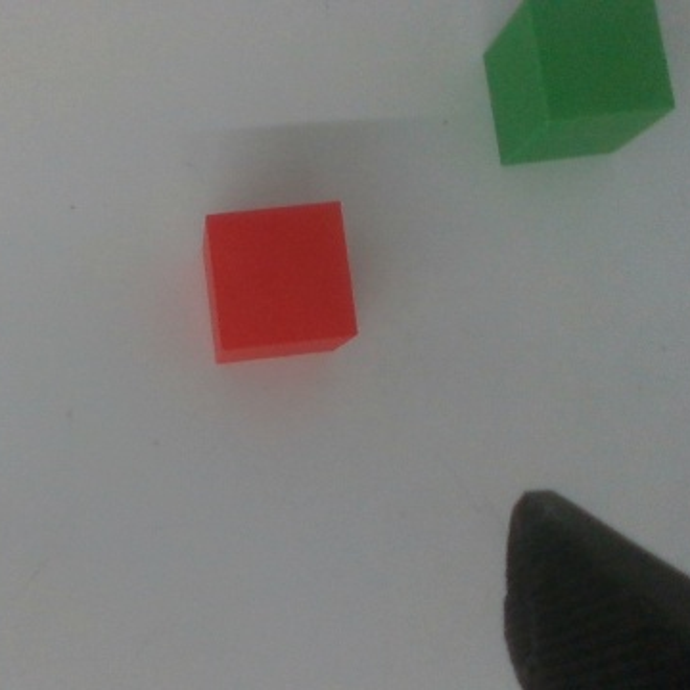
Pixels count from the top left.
(1) In gripper-forward terms, how far away is the green cube at (579,77) from the tips? Tell me briefly.
Solution: Around 23 centimeters forward.
(2) In gripper-forward terms, how far away is the red cube at (278,282) from the tips? Tell me briefly.
Solution: Around 19 centimeters forward.
(3) Please give the horizontal and the vertical move that line up the jaws with the green cube at (579,77). Tell me briefly.
Solution: 13 centimeters to the right and 4 centimeters up, roughly.
(4) Compared with the jaws, is the red cube at (278,282) on the left or the right? Tell me briefly.
Solution: Right, judging by the image.
